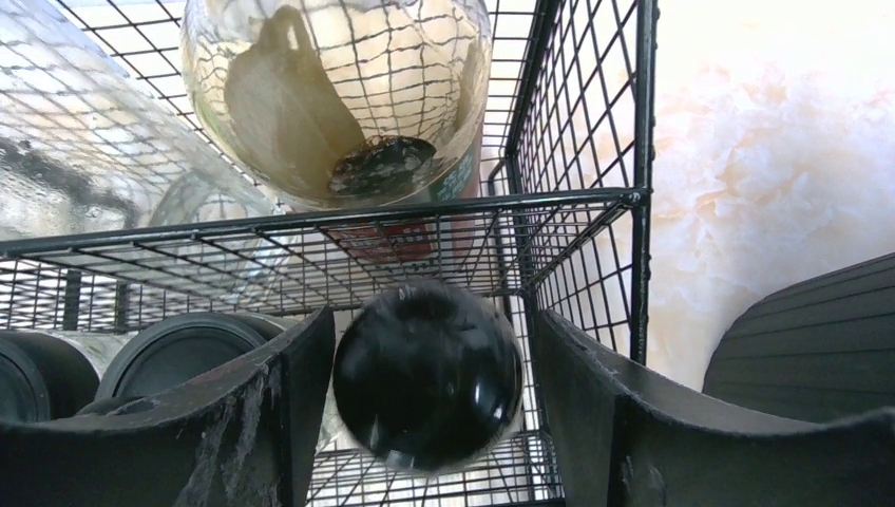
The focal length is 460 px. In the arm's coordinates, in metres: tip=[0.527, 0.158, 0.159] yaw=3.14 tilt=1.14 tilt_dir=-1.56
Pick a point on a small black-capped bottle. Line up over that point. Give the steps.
Small black-capped bottle: pixel (426, 370)
Going straight down, the gripper lands at: (435, 319)
Offset right in the image ≈ -0.001 m
Offset up in the image ≈ -0.016 m
Image right, in the arm's axes = (cos(yaw), sin(yaw)) = (cos(3.14), sin(3.14)) = (-1.000, 0.002)
Image up, in the arm's axes = (-sin(yaw), cos(yaw)) = (-0.002, -1.000)
Move = offset right · image right + offset up · image up = -0.001 · (-1.000, 0.002) + (-0.016) · (-0.002, -1.000) = (0.001, 0.016) m
New position = tip + move = (0.527, 0.158) + (0.001, 0.016) = (0.528, 0.174) m
Length of the move = √(0.001² + 0.016²) = 0.016 m
Lined up to begin with (within 0.02 m)? 0.016 < 0.02, so yes
